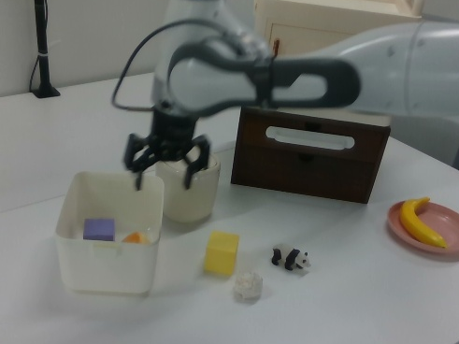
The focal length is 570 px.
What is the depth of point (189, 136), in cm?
93.3
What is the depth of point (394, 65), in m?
0.651
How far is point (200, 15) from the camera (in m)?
0.801
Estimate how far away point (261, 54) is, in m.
0.798
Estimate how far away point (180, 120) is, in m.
0.903
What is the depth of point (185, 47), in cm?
74.3
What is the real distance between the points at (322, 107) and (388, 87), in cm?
7.8
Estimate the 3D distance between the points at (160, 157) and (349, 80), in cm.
39.2
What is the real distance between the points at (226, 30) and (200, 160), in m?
0.274
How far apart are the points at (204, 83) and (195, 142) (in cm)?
25.8
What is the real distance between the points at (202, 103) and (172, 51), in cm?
13.8
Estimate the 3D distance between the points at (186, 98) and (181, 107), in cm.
2.2
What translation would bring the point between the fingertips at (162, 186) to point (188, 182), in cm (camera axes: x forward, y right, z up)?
-0.2, 4.7, 0.7
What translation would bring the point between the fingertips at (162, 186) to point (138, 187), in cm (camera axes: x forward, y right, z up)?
-2.9, -3.9, -0.3
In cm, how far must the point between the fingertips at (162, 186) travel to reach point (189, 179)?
5.0
